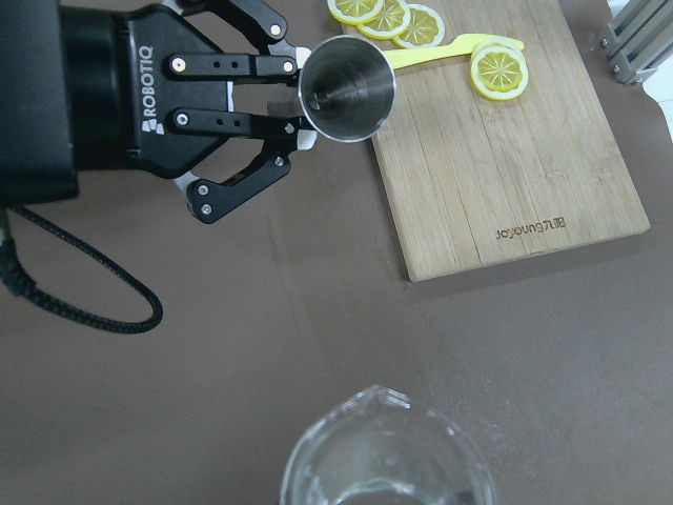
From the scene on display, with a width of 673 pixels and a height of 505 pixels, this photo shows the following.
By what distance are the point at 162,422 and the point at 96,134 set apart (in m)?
0.267

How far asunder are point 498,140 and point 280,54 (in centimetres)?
28.6

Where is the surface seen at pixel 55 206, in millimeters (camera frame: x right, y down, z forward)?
(-255, -40, 438)

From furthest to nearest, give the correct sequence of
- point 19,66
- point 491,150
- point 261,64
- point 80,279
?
point 491,150 > point 80,279 > point 261,64 > point 19,66

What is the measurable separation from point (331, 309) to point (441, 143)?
0.191 m

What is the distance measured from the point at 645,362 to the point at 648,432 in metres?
0.062

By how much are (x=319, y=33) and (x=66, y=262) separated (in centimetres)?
33.4

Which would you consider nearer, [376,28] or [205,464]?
[205,464]

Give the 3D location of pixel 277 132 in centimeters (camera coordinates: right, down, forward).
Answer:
(-3.2, -6.3, 25.9)

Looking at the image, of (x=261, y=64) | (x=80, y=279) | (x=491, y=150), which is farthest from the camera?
(x=491, y=150)

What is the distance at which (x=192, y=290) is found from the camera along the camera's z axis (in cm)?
42.9

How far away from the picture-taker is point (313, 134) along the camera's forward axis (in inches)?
10.74

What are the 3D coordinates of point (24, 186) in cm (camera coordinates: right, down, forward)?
(-11.3, -2.3, 17.5)

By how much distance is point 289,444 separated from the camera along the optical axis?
402 millimetres

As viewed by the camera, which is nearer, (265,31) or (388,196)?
(265,31)

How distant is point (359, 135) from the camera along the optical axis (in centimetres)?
23.3

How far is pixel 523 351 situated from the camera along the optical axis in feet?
1.440

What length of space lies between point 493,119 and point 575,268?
0.540ft

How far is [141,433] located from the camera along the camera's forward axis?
1.295 feet

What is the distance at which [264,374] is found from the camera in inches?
16.35

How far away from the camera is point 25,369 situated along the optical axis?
0.400 meters

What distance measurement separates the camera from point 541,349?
0.441 m

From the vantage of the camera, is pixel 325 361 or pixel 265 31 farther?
pixel 325 361
